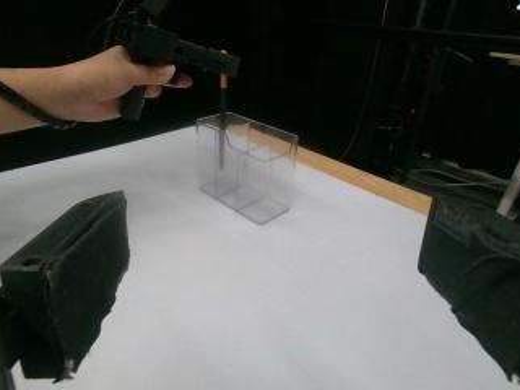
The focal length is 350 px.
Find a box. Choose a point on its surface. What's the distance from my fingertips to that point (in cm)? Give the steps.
Where the fingertips would meet: pixel (266, 215), depth: about 11.2 cm
Box: pixel (260, 174), depth: about 39.9 cm
Forward = object depth - fingertip depth = 39.9 - 11.2 = 28.7 cm
Right of the fingertips: about 1.7 cm
Down from the fingertips: about -2.9 cm
Total distance = sqrt(forward^2 + right^2 + down^2) = sqrt(28.7^2 + 1.7^2 + (-2.9)^2) = 28.9 cm
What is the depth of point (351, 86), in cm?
145.3
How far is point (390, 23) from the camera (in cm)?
131.1
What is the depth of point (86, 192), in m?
0.49
